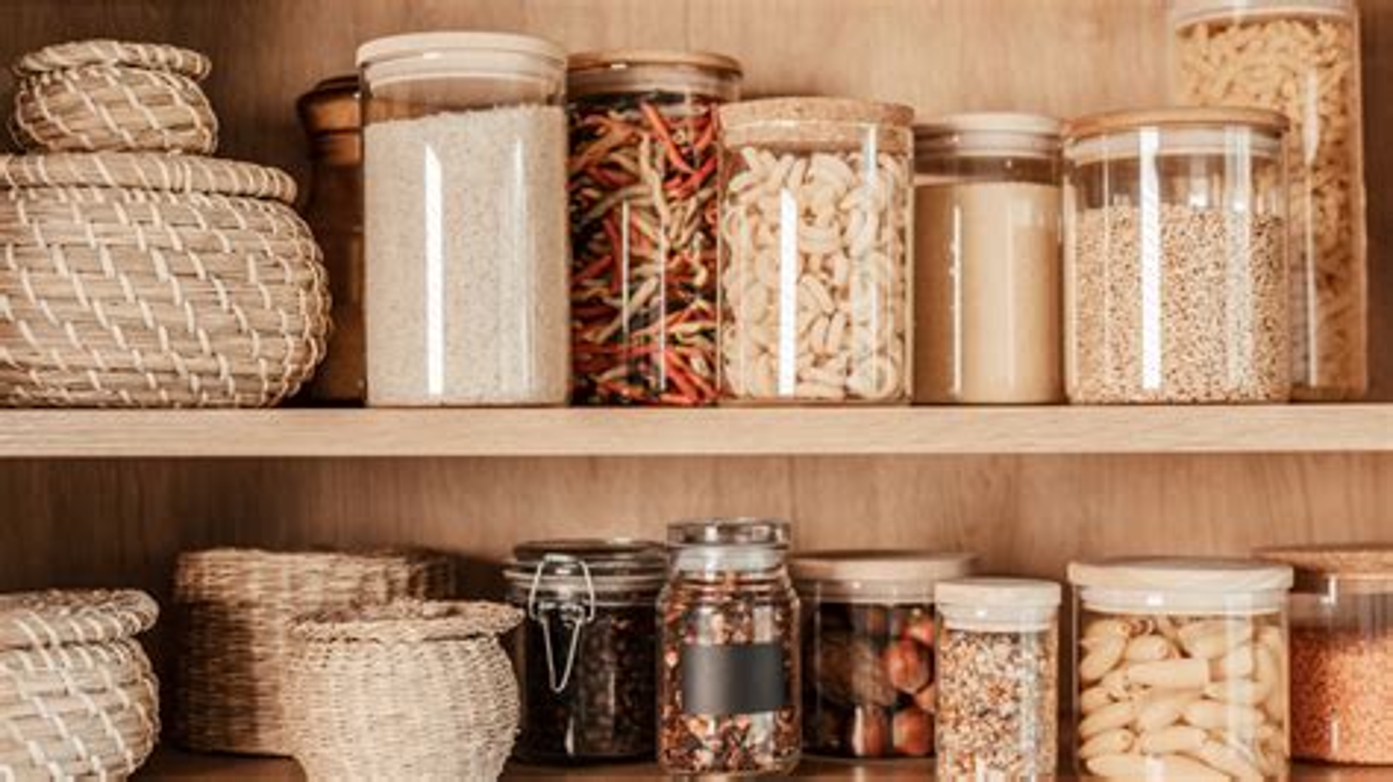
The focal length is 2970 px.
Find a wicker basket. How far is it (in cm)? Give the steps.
Location: (260, 630)
Edge pixels: (174, 701), (430, 554)
Apparent size = √((430 - 174)² + (701 - 554)²) = 295 px
Physical size ≈ 15.6 cm
Depth = focal length · physical size / apparent size = 2970 · 15.6 / 295 = 157.1 cm
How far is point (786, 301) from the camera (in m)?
1.488
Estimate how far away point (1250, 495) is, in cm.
168.2
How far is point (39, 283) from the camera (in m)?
1.470
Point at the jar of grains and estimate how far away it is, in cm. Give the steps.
Location: (465, 221)
Edge pixels: (459, 33), (471, 404)
Apparent size = √((471 - 459)² + (404 - 33)²) = 371 px
Physical size ≈ 18.4 cm
Depth = focal length · physical size / apparent size = 2970 · 18.4 / 371 = 147.3 cm
